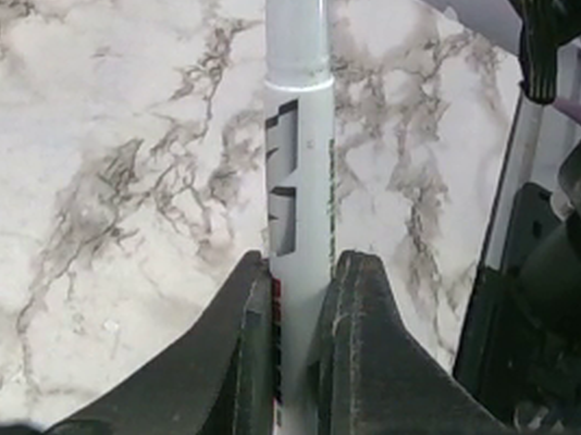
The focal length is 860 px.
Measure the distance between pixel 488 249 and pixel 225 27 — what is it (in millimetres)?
223

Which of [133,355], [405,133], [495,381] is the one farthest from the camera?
[405,133]

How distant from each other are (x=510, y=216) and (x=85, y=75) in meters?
0.277

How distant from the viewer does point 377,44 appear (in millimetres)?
617

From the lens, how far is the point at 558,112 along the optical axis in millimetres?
654

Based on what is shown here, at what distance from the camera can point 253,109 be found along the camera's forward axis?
1.708 feet

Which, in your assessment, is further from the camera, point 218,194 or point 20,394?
point 218,194

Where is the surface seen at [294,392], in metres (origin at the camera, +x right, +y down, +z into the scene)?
(0.001, 0.020, 0.098)

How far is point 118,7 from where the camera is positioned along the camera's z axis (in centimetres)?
53.1

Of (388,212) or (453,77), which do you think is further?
(453,77)

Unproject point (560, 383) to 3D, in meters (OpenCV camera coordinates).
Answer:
(0.148, 0.091, 0.464)

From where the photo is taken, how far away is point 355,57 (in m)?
0.597

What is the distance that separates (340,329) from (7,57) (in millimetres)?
409

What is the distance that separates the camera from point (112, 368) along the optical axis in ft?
1.253

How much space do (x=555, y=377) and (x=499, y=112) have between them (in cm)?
22.9

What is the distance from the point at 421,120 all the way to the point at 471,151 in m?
0.041

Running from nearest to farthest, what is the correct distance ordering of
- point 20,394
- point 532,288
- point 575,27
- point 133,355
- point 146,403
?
point 146,403 → point 575,27 → point 20,394 → point 133,355 → point 532,288

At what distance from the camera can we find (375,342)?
10.2cm

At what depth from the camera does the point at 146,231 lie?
0.434 m

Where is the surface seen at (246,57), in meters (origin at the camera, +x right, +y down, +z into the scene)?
(-0.028, -0.104, 0.549)

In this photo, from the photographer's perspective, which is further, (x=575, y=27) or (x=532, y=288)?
(x=532, y=288)

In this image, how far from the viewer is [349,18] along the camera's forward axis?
62.3 centimetres

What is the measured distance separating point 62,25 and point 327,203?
0.420 m
